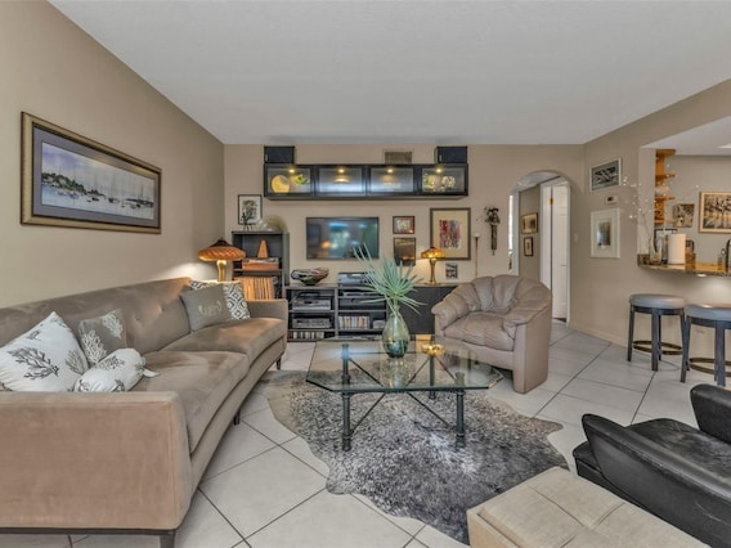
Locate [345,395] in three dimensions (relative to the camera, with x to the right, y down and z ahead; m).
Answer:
(-0.12, 0.71, 2.02)

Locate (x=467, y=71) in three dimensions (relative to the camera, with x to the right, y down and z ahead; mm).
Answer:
(809, -1618, 2797)

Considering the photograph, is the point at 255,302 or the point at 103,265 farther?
the point at 255,302

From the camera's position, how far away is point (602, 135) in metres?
4.51

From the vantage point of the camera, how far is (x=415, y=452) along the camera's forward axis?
6.67ft

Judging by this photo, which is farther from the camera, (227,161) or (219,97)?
(227,161)

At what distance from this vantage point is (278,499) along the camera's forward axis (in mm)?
1645

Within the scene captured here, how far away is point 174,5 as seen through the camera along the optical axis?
196cm

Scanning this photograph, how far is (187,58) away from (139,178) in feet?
3.28

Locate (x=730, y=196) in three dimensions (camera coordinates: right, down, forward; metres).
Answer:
(4.57, -0.98, 4.53)

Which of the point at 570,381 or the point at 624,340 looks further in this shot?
the point at 624,340

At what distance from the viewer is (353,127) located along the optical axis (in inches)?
158

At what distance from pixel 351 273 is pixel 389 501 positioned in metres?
3.30

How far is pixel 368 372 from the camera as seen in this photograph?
2.25m

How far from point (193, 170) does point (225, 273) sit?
1241 mm

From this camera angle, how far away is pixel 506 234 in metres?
4.87

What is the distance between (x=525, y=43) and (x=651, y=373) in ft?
10.2

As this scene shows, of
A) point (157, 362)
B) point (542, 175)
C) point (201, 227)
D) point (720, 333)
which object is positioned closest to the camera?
point (157, 362)

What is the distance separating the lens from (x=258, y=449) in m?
2.06

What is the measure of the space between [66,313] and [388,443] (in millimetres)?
1999

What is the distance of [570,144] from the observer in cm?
487

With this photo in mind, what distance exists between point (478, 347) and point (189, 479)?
246 centimetres

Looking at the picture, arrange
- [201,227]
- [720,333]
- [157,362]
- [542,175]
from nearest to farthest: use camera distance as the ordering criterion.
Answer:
[157,362] < [720,333] < [201,227] < [542,175]
